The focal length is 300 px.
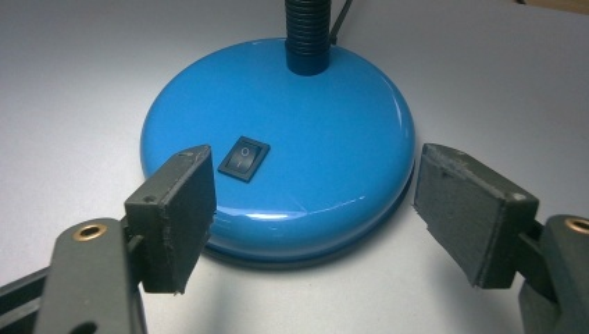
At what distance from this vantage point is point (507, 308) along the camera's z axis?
119 millimetres

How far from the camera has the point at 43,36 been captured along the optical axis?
23.5 centimetres

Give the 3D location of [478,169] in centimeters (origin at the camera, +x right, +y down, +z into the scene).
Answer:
(4.9, 0.1, 8.0)

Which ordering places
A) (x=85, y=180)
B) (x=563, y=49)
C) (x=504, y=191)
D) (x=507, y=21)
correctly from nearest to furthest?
1. (x=504, y=191)
2. (x=85, y=180)
3. (x=563, y=49)
4. (x=507, y=21)

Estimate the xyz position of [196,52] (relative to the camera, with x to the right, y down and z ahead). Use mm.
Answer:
(-72, -84, 222)

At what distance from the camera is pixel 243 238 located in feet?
0.390

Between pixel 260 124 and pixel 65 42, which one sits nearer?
pixel 260 124

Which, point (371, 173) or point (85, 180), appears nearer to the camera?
point (371, 173)

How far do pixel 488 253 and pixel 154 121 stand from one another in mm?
145

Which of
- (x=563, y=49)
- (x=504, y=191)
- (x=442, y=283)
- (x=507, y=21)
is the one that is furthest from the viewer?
(x=507, y=21)

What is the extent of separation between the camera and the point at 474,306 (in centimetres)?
12.0

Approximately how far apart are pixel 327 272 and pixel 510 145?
12.8 cm

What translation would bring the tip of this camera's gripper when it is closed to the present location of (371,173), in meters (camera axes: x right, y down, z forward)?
(0.025, -0.004, 0.018)

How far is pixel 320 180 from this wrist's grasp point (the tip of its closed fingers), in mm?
16

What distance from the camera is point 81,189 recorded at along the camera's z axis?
0.152 meters

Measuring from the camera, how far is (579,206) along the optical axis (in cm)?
14.5

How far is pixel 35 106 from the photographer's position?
188 millimetres

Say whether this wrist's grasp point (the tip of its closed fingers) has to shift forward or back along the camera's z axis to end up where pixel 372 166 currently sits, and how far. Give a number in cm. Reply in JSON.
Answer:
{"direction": "forward", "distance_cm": 2.0}

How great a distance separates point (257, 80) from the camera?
0.164m

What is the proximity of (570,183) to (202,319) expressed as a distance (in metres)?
0.188

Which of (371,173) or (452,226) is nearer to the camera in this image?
(452,226)

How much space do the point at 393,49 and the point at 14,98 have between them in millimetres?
259

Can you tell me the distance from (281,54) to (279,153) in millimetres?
73

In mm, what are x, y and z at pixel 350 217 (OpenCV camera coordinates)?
(23, 21, 123)

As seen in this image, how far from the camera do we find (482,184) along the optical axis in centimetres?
7.4

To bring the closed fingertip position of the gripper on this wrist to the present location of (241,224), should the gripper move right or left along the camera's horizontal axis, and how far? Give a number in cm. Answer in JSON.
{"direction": "left", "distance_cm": 3.0}

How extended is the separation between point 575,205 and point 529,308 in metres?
0.117
